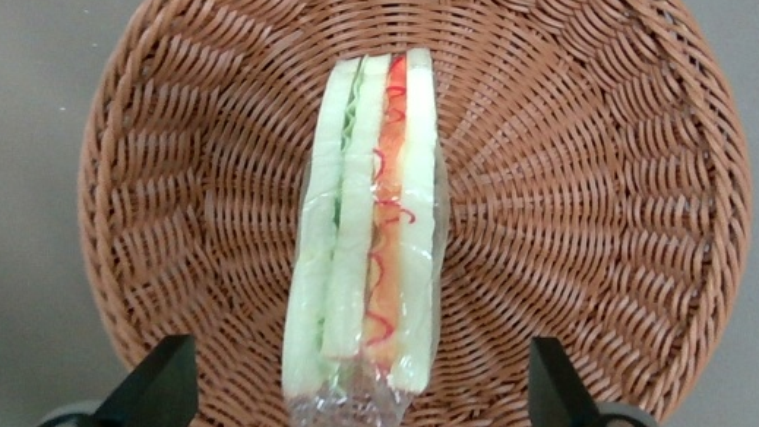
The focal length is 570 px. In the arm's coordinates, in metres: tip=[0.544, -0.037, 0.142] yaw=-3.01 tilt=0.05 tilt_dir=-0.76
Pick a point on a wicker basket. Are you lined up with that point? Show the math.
Wicker basket: at (594, 114)
Where the gripper would land: (373, 317)
Gap right in the image ~ 0.101 m
Gap up in the image ~ 0.059 m
Image right, in the arm's axes = (cos(yaw), sin(yaw)) = (cos(-3.01), sin(-3.01)) = (-0.991, -0.131)
Image up, in the arm's axes = (-sin(yaw), cos(yaw)) = (0.131, -0.991)
Move = gap right * image right + gap up * image up = 0.101 * (-0.991, -0.131) + 0.059 * (0.131, -0.991) = (-0.092, -0.072) m
New position = tip + move = (0.544, -0.037) + (-0.092, -0.072) = (0.452, -0.109) m
Length of the move = sqrt((-0.092)**2 + (-0.072)**2) = 0.117 m
Lined up (within 0.02 m)? 0.117 >= 0.02, so no
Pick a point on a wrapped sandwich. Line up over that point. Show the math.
Wrapped sandwich: at (366, 259)
Where the gripper would land: (373, 317)
Gap right in the image ~ -0.003 m
Gap up in the image ~ 0.016 m
Image right, in the arm's axes = (cos(yaw), sin(yaw)) = (cos(-3.01), sin(-3.01)) = (-0.991, -0.131)
Image up, in the arm's axes = (-sin(yaw), cos(yaw)) = (0.131, -0.991)
Move = gap right * image right + gap up * image up = -0.003 * (-0.991, -0.131) + 0.016 * (0.131, -0.991) = (0.005, -0.015) m
New position = tip + move = (0.544, -0.037) + (0.005, -0.015) = (0.549, -0.052) m
Length of the move = sqrt(0.005**2 + (-0.015)**2) = 0.016 m
Already lined up (within 0.02 m)? 0.016 < 0.02, so yes
